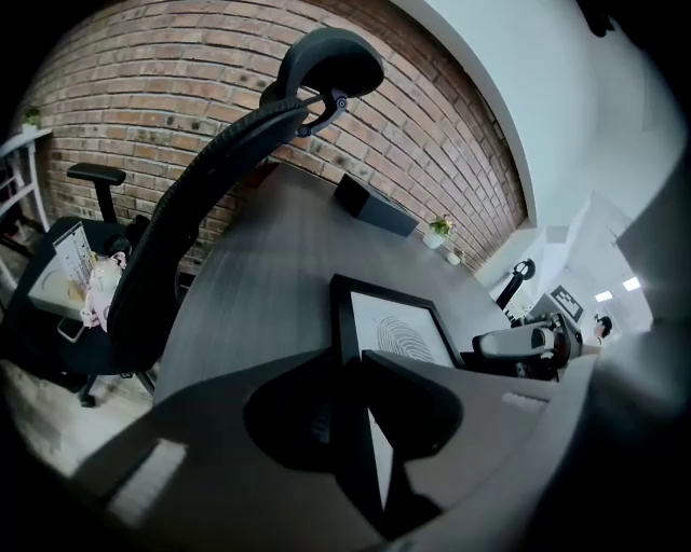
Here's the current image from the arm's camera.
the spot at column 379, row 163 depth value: 53 cm
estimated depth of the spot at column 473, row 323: 31 cm
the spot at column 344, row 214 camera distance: 36 cm
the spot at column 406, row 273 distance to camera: 30 cm
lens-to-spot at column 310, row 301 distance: 14 cm
